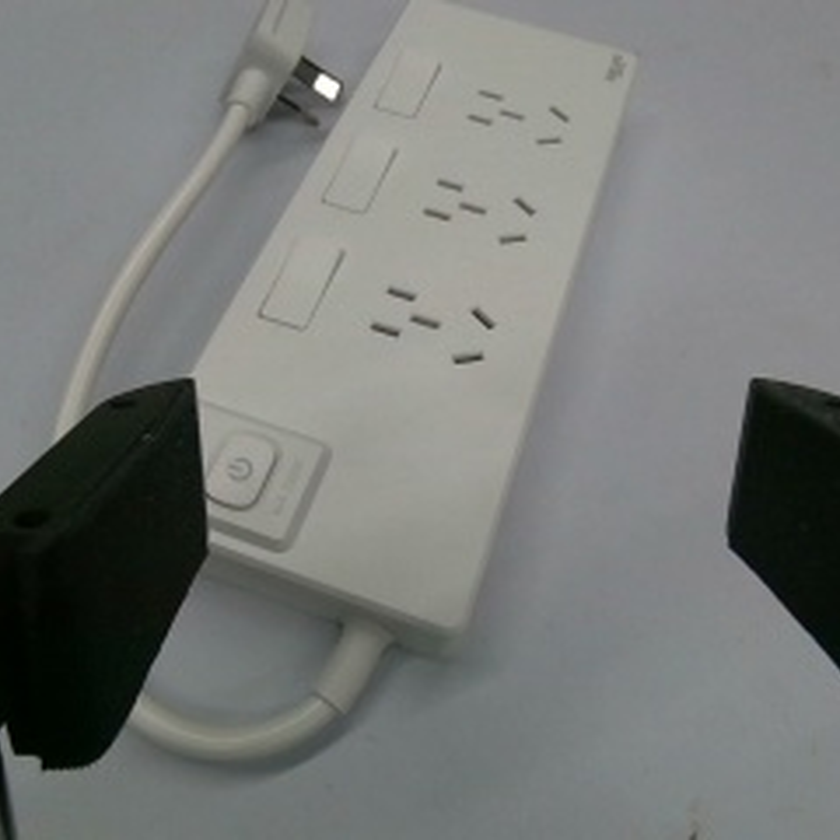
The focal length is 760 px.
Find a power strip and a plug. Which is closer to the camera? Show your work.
Power strip: at (372, 365), depth ≈ 19.6 cm
Plug: at (274, 64), depth ≈ 24.2 cm
Comparison: 19.6 < 24.2
Answer: power strip
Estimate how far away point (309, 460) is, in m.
0.181
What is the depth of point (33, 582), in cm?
6.8
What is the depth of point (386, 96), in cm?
24.3
